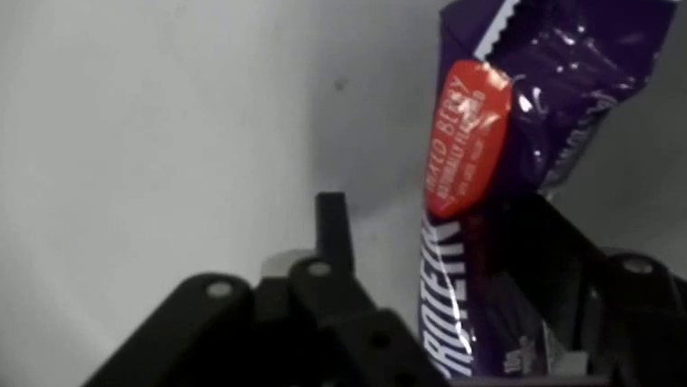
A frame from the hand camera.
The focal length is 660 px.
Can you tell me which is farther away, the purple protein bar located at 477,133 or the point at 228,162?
I think the point at 228,162.

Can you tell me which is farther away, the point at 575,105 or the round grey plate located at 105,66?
I think the round grey plate located at 105,66.

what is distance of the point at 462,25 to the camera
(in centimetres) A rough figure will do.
It's about 14 centimetres away.

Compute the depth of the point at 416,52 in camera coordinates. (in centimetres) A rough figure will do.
I'd say 17 centimetres.

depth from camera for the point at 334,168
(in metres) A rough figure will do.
The point at 334,168 sits about 0.18 metres away.

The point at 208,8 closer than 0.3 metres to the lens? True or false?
true

